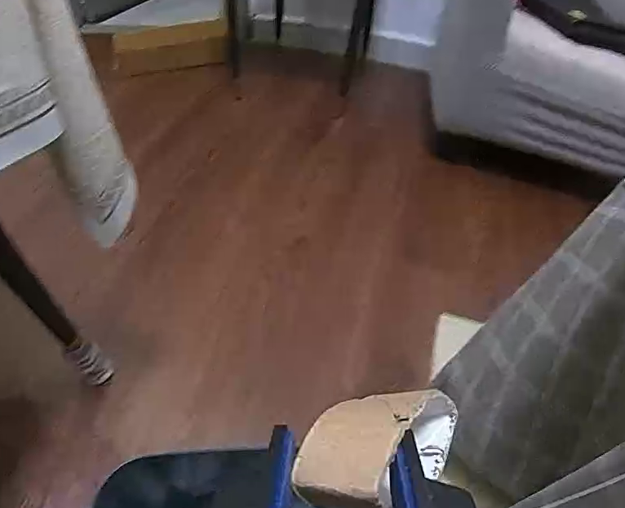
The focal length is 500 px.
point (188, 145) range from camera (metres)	1.183
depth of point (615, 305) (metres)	0.224
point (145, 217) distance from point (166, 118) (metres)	0.422
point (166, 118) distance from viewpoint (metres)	1.285
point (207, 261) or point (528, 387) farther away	point (207, 261)
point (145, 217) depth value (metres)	0.985
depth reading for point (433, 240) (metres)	0.979
